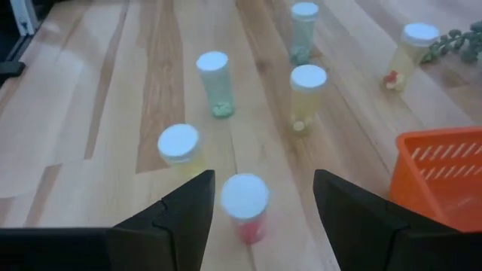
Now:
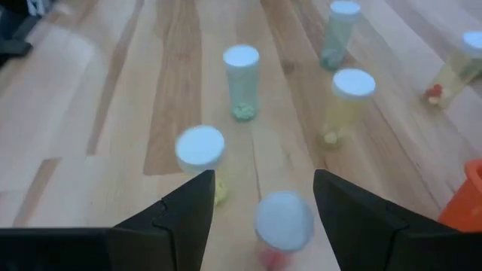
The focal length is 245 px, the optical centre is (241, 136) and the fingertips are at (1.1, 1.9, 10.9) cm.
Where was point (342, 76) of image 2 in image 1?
[298, 72]
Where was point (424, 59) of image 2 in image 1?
[383, 48]
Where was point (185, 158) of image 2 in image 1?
[166, 152]
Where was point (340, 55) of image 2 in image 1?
[307, 51]
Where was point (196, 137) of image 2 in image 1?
[173, 135]
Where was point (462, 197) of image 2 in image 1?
[399, 166]
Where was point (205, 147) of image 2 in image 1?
[182, 142]
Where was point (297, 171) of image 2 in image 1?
[271, 158]
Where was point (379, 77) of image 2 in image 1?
[342, 68]
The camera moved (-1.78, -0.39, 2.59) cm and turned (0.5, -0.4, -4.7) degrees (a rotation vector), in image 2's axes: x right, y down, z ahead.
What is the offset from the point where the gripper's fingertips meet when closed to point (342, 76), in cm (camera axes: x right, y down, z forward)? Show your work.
Same point in image 1: (298, 72)
Lens distortion: small
With the camera's turn undone = (298, 72) rotated by (-0.5, 0.4, 4.7) degrees = (305, 79)
Disparity in x = 305 - 342 = -37 px
Pixels from centre = 305 - 241 = 64 px
Depth = (focal length * move right - pixels from centre * move ahead) / disparity = (245 * (-1.78) - 64 * 2.59) / (-37) = (-436.1 - 165.76) / (-37) = -601.86 / (-37) = 16.3 cm
Right of the camera = (x - centre x) * depth / focal length = (342 - 241) * 16.3 / 245 = 6.7 cm
Down from the camera = (y - centre y) * depth / focal length = (76 - 136) * 16.3 / 245 = -4.0 cm
From the fingertips = (right, down, depth) - fingertips = (6.7, -4.0, 16.3) - (1.1, 1.9, 10.9) = (5.6, -5.9, 5.4) cm
Would the fingertips close on that exact spot? no
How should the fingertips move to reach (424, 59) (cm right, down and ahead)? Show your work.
Same point in image 1: (383, 48)
Lens distortion: small
With the camera's turn undone = (383, 48) rotated by (-0.5, 0.4, 4.7) degrees = (392, 62)
Disparity in x = 392 - 424 = -32 px
Pixels from centre = 392 - 241 = 151 px
Depth = (focal length * move right - pixels from centre * move ahead) / disparity = (245 * (-1.78) - 151 * 2.59) / (-32) = (-436.1 - 391.09) / (-32) = -827.19 / (-32) = 25.8 cm
Right of the camera ≈ 19.5 cm
Down from the camera ≈ -8.3 cm
From the fingertips = (right, down, depth) - fingertips = (19.5, -8.3, 25.8) - (1.1, 1.9, 10.9) = (18.4, -10.2, 14.9) cm
Would the fingertips close on that exact spot? no
